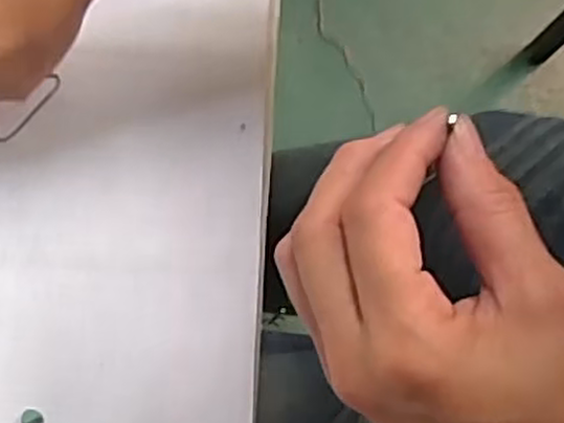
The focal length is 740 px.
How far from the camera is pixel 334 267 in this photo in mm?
218

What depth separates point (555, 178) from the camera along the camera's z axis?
17.92 inches

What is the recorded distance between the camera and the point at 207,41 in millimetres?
385

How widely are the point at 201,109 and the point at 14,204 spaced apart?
0.10m

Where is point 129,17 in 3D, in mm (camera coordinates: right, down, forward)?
(-78, -97, 377)

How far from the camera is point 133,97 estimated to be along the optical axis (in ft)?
1.18

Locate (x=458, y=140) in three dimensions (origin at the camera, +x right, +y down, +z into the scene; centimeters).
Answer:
(4.9, -1.9, 23.2)

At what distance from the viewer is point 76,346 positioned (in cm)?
31.9

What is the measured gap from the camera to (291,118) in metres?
1.27

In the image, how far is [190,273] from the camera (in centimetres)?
33.9

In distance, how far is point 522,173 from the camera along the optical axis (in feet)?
1.57

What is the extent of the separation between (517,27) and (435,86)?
0.14 m

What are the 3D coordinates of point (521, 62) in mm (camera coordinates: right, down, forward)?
(376, -235, 1356)

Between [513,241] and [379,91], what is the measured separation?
110.4 cm

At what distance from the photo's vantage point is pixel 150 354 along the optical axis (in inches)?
12.78
